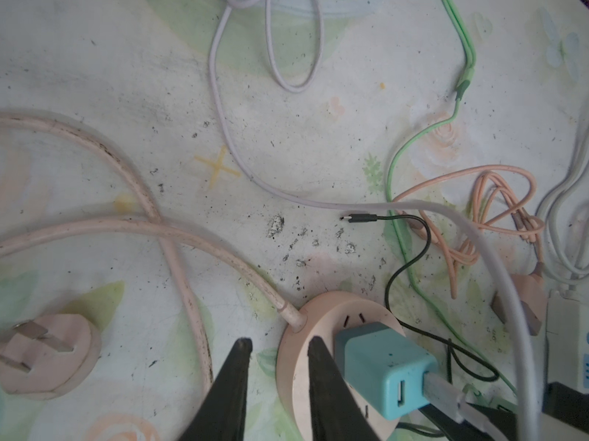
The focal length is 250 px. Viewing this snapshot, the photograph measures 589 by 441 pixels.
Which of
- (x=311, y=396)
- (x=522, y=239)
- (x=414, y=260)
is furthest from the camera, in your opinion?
(x=522, y=239)

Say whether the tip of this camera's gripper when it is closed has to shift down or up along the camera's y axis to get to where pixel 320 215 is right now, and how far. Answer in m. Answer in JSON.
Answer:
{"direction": "up", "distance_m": 0.052}

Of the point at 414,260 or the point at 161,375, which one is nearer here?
the point at 161,375

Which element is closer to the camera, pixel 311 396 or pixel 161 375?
pixel 311 396

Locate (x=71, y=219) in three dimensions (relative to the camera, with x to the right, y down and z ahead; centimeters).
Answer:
(-13.2, 0.0, 13.8)

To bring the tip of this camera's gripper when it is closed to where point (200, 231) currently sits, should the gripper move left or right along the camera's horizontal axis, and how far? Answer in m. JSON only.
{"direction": "left", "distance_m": 0.059}

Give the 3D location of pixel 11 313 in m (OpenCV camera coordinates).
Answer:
(-0.153, 0.047, 0.126)

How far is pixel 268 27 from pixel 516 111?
338 millimetres

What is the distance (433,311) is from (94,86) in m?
0.33

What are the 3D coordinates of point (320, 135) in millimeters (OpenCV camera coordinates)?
(22, -68, 211)

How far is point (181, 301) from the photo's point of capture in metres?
0.16

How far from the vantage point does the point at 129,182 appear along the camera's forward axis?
144 millimetres

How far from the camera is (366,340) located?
0.531 ft

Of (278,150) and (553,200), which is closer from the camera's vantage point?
(278,150)

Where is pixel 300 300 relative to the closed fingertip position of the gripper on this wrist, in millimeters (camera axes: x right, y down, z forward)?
(11, 10, 101)

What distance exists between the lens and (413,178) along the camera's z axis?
25.3 cm

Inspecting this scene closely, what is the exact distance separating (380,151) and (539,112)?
0.29 metres

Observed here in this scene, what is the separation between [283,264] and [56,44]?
0.20 meters

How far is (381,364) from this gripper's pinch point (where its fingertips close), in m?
0.08

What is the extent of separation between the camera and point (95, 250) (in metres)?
0.14

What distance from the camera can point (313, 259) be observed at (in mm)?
203

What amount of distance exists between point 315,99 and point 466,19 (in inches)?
9.78

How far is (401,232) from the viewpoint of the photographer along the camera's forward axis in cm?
24.2

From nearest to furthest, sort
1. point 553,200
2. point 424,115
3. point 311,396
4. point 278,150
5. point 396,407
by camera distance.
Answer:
point 311,396, point 396,407, point 278,150, point 424,115, point 553,200

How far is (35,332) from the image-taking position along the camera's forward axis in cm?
11.7

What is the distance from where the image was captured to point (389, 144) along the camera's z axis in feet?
0.80

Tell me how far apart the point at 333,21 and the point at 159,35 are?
0.15 m
